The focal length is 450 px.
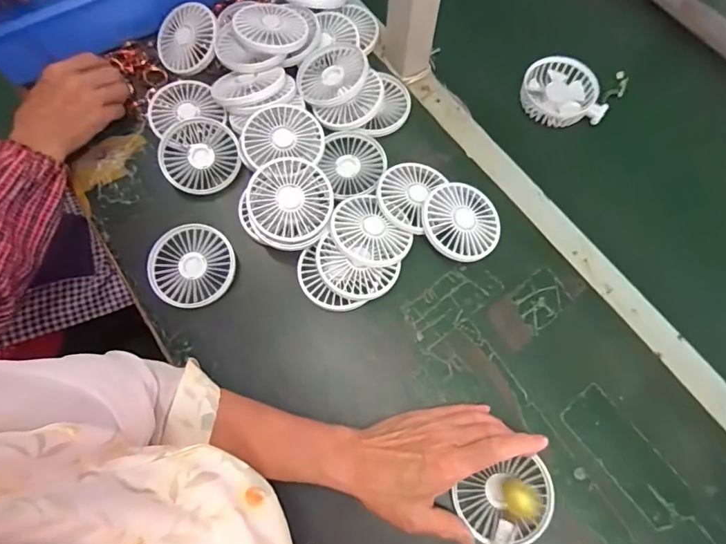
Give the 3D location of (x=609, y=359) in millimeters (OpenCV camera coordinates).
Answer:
(247, 88, 440)

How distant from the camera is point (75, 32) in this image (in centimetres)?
55.0

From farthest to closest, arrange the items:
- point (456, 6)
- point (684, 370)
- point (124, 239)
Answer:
point (456, 6), point (124, 239), point (684, 370)

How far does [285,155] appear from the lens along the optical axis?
479 mm

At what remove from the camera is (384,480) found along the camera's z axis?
36.9 cm

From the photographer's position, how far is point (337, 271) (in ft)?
1.492

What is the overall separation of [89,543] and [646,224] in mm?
886

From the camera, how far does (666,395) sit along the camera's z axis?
0.424 metres

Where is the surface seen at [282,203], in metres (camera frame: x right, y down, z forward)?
(-0.083, -0.071, 0.463)

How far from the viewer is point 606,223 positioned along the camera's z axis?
819 millimetres

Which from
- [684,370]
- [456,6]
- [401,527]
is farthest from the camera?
[456,6]

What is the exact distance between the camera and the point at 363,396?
446mm

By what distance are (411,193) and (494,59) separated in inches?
16.83

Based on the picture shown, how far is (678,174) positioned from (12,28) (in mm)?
948

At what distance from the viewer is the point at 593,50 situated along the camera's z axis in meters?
0.708

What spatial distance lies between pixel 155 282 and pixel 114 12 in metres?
0.345

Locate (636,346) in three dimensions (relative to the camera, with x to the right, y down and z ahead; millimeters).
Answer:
(277, 76, 443)

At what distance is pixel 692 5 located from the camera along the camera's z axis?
1.952 feet

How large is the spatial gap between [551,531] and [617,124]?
2.108 feet

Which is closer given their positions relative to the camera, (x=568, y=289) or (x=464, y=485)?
(x=464, y=485)

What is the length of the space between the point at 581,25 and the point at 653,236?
1.254ft

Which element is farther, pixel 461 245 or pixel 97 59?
pixel 97 59

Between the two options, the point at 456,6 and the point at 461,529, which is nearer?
the point at 461,529
